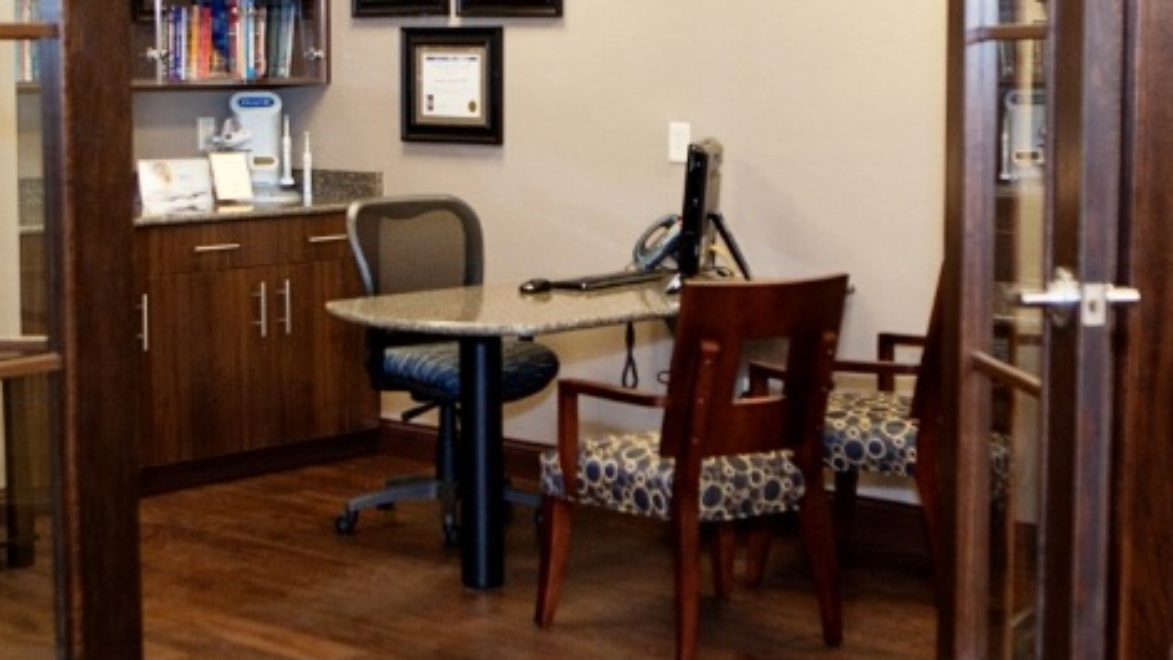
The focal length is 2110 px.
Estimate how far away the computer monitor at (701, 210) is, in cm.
547.3
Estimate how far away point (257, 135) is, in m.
7.238
